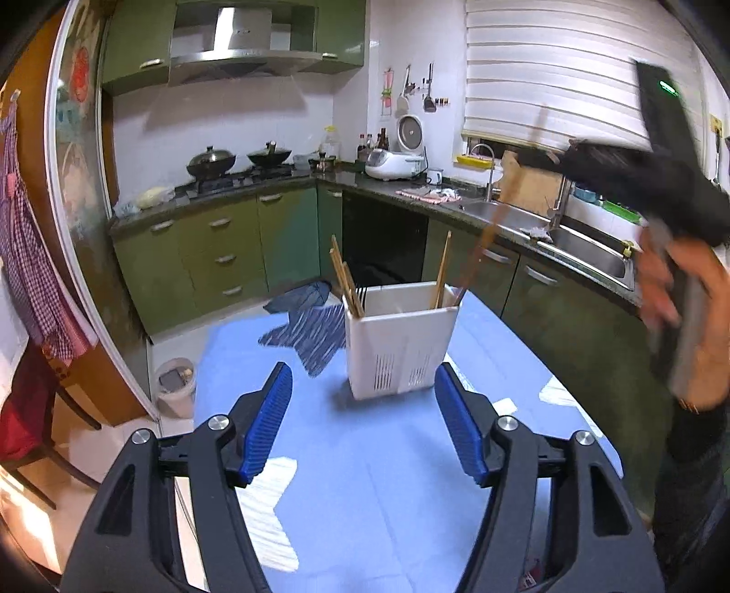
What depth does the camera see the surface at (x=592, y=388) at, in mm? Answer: 672 mm
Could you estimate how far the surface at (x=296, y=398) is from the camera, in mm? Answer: 403 mm
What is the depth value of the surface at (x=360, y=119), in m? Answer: 1.789 m
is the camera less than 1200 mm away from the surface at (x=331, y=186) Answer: nope
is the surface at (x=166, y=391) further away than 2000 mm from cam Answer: nope
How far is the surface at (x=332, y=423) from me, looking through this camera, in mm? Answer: 371 mm
